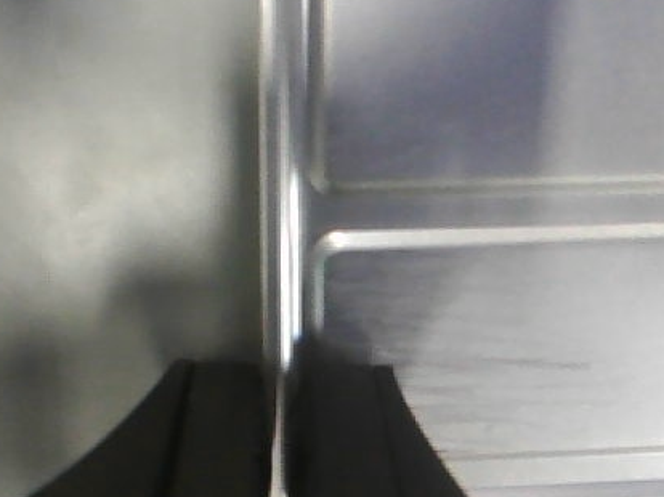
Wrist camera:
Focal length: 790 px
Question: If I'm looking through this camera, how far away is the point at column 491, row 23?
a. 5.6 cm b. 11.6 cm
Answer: b.

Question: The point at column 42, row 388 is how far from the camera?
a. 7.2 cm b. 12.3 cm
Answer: b.

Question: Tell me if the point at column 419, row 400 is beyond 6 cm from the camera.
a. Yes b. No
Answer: a.

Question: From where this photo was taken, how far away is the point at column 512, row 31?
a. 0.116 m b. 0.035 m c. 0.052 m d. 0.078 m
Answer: a.

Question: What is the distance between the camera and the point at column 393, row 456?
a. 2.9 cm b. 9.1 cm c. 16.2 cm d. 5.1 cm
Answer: b.

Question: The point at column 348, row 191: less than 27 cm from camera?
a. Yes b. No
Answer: a.

